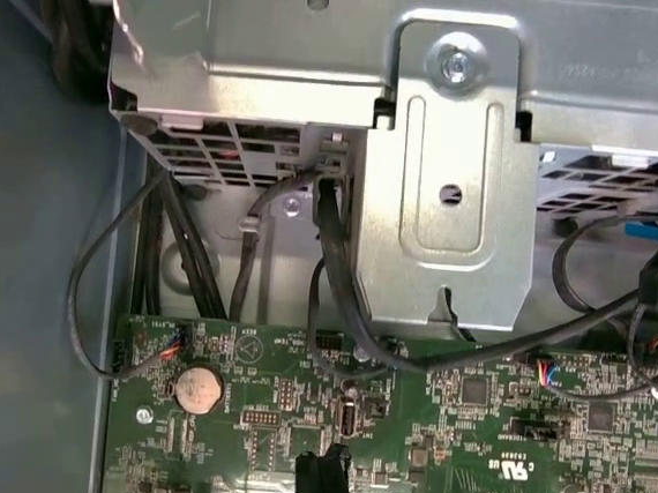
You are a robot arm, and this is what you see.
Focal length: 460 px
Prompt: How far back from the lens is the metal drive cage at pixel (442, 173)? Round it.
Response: 0.13 m.

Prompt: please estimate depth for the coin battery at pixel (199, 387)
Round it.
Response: 0.20 m.

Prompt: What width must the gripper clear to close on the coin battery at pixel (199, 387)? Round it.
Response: 0.02 m.

